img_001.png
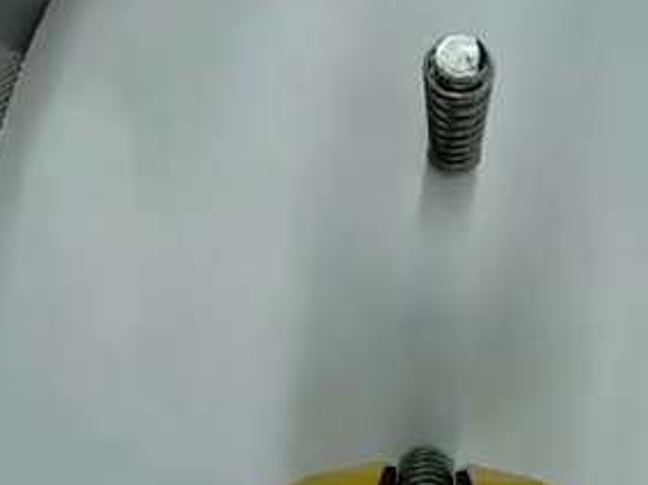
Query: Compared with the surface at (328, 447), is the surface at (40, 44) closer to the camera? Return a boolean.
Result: false
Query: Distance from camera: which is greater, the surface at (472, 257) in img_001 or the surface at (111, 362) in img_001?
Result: That's the surface at (111, 362) in img_001.
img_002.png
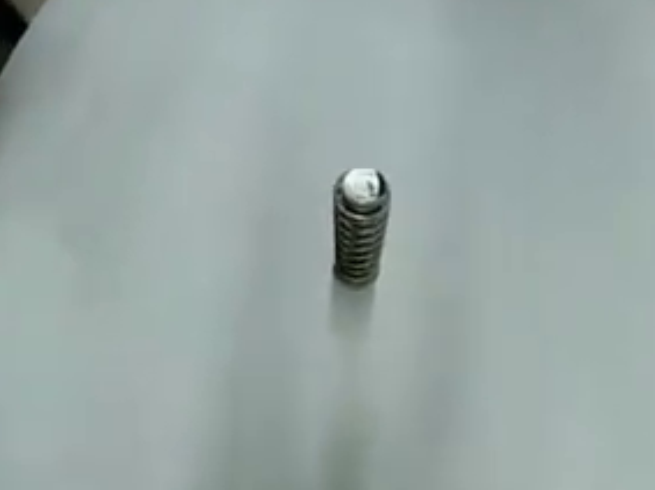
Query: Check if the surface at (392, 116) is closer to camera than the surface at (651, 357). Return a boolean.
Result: false
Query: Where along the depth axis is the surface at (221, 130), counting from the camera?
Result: 8.2 in, roughly.
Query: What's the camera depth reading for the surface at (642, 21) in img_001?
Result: 5.5 in.
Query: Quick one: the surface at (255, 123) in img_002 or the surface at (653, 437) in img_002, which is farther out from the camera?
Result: My answer is the surface at (255, 123) in img_002.
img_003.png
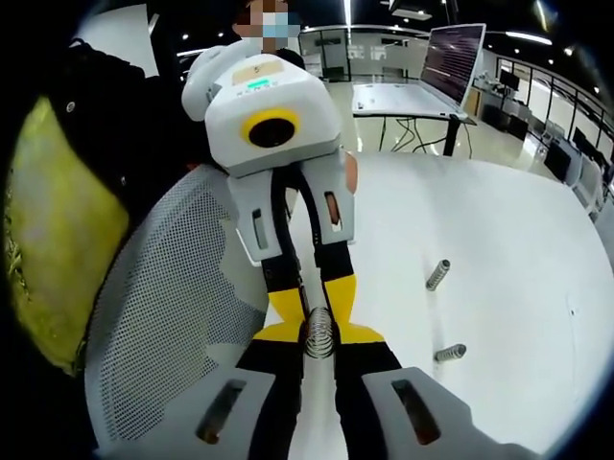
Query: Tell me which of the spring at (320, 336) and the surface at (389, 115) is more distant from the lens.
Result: Looks like the surface at (389, 115).
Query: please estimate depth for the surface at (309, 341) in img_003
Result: 4.0 in or so.
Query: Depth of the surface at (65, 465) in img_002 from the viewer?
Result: I'd estimate 5.9 in.
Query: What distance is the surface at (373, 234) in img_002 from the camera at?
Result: 5.6 in.
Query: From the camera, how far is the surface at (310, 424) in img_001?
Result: Estimated at 5.6 in.
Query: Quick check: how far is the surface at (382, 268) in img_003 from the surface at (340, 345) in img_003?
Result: Roughly 8.1 in.
